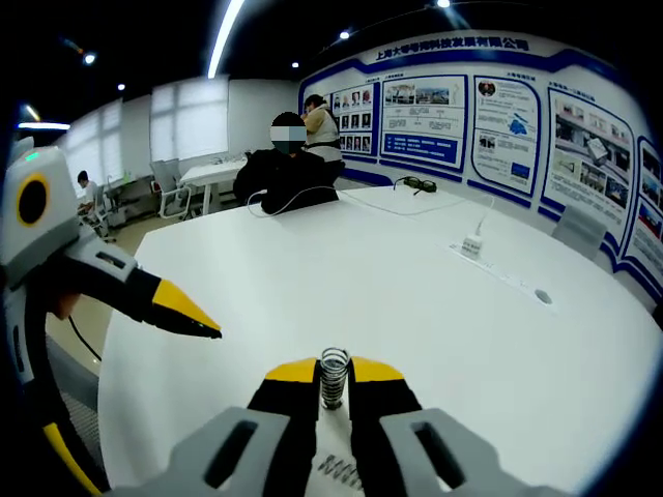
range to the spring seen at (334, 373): 0.10 m.
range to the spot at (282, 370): 0.08 m.
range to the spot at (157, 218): 3.03 m.
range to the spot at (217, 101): 3.03 m.
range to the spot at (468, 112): 1.46 m.
